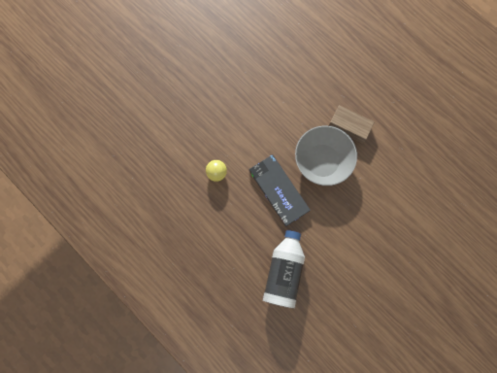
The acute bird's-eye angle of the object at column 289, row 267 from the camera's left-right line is 77 degrees.
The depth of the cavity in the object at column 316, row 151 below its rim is 4.1 cm.
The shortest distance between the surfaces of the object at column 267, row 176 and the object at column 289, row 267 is 1.3 cm.
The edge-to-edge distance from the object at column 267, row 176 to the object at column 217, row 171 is 4.5 cm.
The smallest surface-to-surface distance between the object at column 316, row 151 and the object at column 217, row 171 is 14.1 cm.
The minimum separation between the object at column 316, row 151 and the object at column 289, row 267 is 10.4 cm.
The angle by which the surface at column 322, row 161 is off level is 0 degrees.
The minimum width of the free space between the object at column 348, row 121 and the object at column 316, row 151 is 1.5 cm.
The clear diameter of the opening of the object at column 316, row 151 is 11.9 cm.
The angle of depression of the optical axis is 78 degrees.
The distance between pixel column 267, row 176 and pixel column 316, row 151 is 12.1 cm.
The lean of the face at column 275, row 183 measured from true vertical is 90 degrees.
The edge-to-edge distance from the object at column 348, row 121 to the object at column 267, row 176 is 13.5 cm.
